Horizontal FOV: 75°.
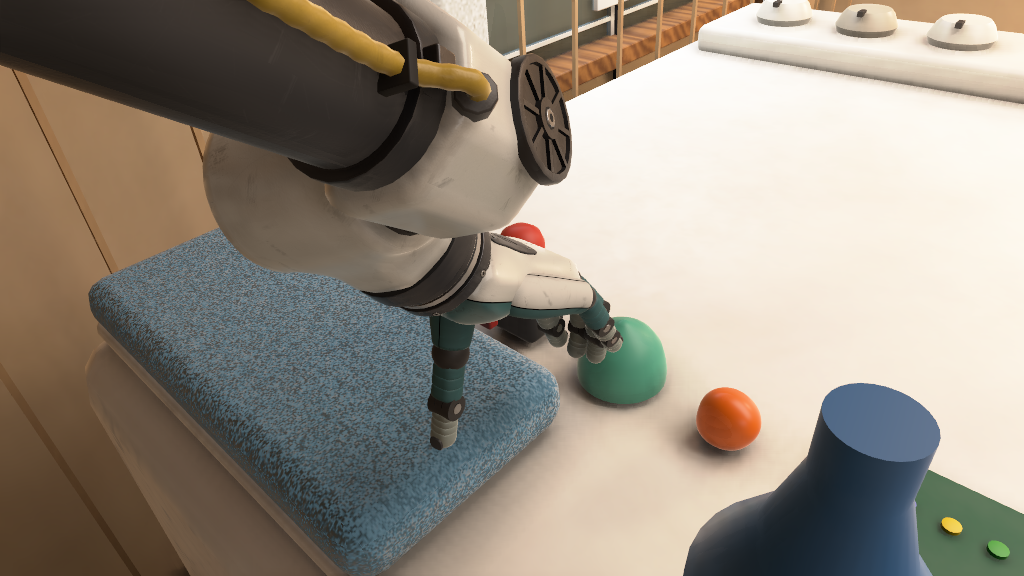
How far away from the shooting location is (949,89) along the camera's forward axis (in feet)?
3.69

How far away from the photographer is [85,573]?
129.0cm

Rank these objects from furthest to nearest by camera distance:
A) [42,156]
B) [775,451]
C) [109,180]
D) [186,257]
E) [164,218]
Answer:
[164,218] → [109,180] → [42,156] → [186,257] → [775,451]

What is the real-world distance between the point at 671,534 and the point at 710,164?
0.62 meters

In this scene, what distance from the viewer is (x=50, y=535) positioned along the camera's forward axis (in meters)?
1.21

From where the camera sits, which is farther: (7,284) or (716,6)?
(716,6)

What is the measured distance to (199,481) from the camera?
594 millimetres

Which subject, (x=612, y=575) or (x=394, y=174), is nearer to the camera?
(x=394, y=174)

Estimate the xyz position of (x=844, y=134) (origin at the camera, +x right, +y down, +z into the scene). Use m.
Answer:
(0.502, -0.232, 1.015)

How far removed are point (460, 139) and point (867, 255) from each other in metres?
0.69

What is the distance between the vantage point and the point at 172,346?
0.59m

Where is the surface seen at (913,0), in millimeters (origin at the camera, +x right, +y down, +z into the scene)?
(1590, -1139, 2666)

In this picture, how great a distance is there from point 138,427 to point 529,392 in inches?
16.17

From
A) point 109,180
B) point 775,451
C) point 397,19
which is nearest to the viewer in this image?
point 397,19

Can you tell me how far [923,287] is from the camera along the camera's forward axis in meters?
0.69

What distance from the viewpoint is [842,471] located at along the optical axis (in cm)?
22.5

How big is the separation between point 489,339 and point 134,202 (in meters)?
0.83

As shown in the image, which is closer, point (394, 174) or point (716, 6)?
point (394, 174)

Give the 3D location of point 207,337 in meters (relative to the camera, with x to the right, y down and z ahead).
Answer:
(-0.271, 0.044, 0.600)

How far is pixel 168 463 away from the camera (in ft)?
2.05

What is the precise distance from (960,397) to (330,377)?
0.53 m

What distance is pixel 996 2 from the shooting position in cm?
249.2

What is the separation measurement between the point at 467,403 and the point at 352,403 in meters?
0.09
